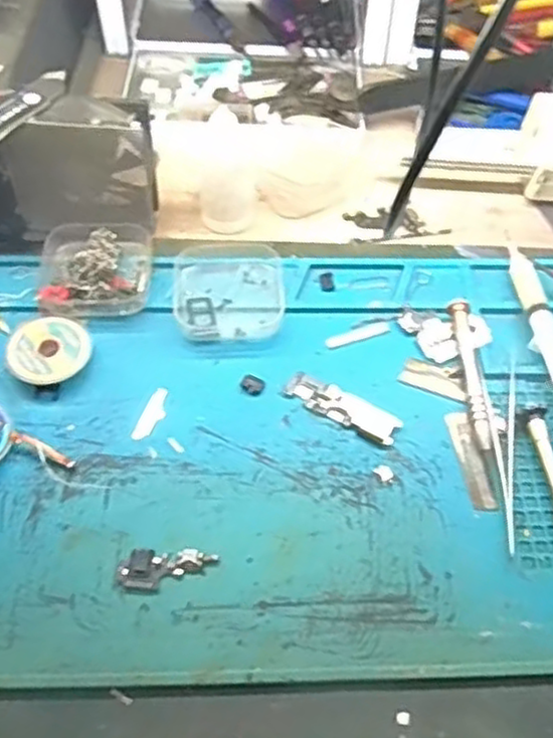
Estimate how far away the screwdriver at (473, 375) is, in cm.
40.6
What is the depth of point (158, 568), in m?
0.341
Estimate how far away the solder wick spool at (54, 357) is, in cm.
40.5
